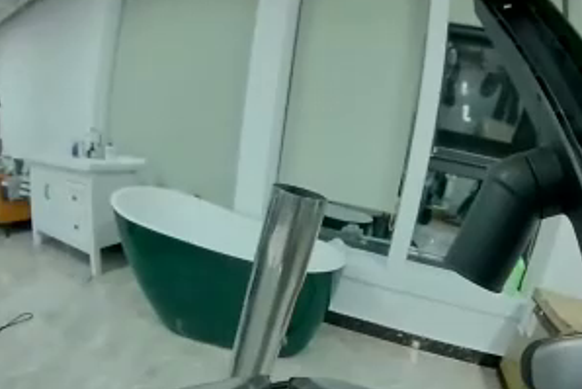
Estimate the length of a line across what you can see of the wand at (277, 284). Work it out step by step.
True size ≈ 2.8 cm
Edge pixels: (250, 277), (299, 290)
Size in pixels = √((299 - 250)² + (290 - 277)²) = 51 px
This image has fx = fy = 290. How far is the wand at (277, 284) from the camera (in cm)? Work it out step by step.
Depth = focal length · true size / size in pixels = 290 · 2.8 / 51 = 15.9 cm
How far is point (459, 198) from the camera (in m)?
1.59
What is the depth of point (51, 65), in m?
2.24
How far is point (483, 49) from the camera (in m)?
1.34
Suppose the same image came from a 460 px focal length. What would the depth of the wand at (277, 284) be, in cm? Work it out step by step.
Depth = focal length · true size / size in pixels = 460 · 2.8 / 51 = 25.3 cm
